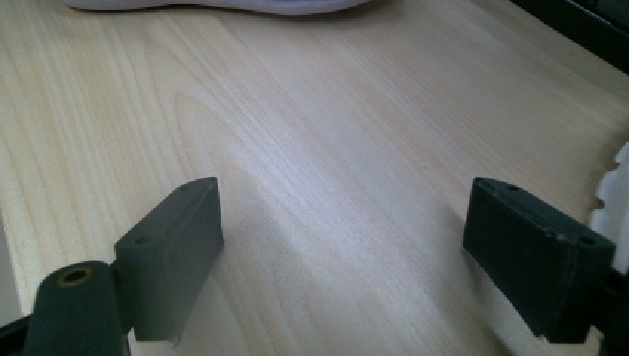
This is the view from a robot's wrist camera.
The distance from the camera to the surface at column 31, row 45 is 0.151 metres.
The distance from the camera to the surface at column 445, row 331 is 0.090 metres.
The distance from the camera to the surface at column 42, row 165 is 0.119 metres.
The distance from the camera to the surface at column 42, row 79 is 0.140 metres.
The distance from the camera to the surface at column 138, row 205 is 0.110 metres.
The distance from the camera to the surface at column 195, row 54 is 0.147 metres.
